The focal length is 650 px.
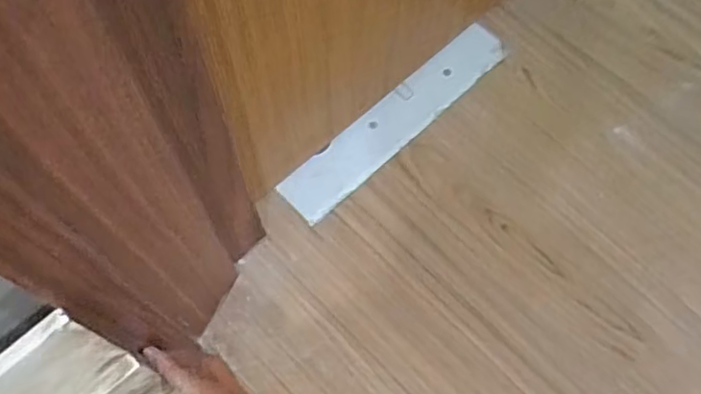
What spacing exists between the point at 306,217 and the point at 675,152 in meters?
0.385

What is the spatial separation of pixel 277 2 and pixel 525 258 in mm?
355

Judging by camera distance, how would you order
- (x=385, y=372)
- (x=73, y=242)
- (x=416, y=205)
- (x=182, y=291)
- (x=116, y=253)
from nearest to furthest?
(x=73, y=242) → (x=116, y=253) → (x=182, y=291) → (x=385, y=372) → (x=416, y=205)

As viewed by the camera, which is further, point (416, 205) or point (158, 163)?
point (416, 205)

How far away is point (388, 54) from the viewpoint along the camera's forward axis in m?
0.622

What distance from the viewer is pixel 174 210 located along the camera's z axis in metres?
0.418

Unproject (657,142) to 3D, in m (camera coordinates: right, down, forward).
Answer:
(0.319, -0.056, 0.672)

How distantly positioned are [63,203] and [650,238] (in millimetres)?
548

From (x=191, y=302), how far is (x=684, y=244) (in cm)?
47.2

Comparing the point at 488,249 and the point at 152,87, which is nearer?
the point at 152,87

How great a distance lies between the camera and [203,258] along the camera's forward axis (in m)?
0.505

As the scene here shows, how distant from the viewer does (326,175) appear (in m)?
0.661

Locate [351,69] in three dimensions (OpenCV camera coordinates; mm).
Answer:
(1, -117, 592)

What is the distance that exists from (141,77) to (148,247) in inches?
4.86

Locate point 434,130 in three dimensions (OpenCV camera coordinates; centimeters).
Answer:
(8.9, -7.1, 68.2)

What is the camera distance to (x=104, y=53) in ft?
0.946

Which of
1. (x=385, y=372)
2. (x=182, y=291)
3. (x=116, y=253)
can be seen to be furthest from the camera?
(x=385, y=372)

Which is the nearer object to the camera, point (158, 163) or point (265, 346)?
point (158, 163)

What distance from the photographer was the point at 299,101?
1.819 ft

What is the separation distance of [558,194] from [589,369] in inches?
6.77

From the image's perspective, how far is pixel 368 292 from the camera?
0.618 meters

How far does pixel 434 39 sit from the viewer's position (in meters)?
0.680

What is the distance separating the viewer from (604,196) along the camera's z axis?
65.2 centimetres
